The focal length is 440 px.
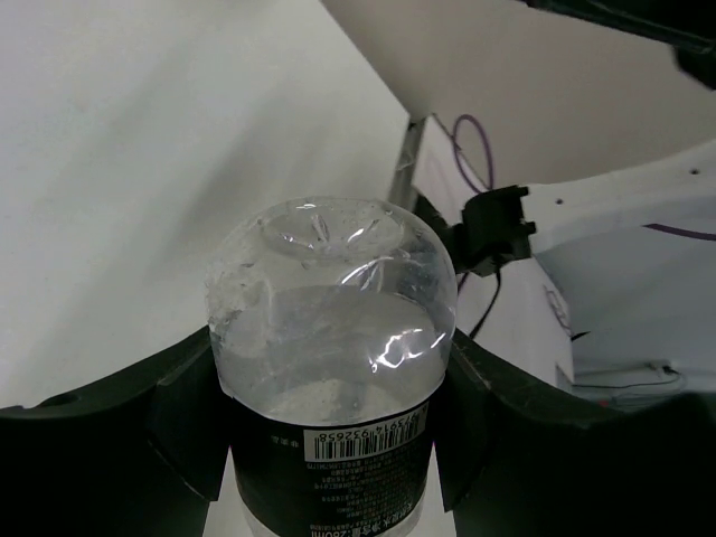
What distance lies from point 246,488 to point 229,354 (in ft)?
0.12

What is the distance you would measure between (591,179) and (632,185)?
3.8 centimetres

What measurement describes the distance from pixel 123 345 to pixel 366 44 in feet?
1.85

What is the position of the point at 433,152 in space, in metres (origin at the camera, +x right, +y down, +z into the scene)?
(0.132, -0.189, 0.692)

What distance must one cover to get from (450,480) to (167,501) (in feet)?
0.22

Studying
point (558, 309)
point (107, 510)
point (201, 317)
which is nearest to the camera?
point (107, 510)

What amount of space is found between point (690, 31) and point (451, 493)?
0.28 meters

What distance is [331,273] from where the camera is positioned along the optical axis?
92 mm

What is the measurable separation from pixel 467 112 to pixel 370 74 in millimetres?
176

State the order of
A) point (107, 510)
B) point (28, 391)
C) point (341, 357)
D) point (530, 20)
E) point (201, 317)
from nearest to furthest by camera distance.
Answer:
point (107, 510) < point (341, 357) < point (28, 391) < point (201, 317) < point (530, 20)

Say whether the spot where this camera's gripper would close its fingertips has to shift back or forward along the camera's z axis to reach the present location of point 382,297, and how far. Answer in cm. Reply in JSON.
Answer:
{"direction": "back", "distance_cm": 5.6}

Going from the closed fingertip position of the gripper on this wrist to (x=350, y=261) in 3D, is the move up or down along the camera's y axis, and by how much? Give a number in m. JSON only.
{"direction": "up", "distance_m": 0.019}

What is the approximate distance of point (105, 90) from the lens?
32.1 centimetres

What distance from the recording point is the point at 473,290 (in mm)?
680

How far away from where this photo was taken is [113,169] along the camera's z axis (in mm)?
308

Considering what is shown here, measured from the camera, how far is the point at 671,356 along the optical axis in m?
1.13

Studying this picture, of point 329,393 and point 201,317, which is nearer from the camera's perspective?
point 329,393

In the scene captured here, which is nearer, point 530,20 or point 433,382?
point 433,382

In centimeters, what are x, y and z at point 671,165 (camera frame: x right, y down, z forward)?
(31.9, -10.6, 42.9)

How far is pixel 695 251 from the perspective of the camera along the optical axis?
853 mm

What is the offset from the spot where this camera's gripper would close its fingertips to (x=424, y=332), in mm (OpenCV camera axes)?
(22, -4, -54)

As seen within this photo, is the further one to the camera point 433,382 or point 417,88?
point 417,88

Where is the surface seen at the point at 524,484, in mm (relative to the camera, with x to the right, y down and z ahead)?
(25, 31, 63)

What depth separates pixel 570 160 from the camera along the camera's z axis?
73.9 centimetres

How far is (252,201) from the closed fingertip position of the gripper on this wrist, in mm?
273

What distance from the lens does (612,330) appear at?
1.10 meters

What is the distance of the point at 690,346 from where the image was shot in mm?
1080
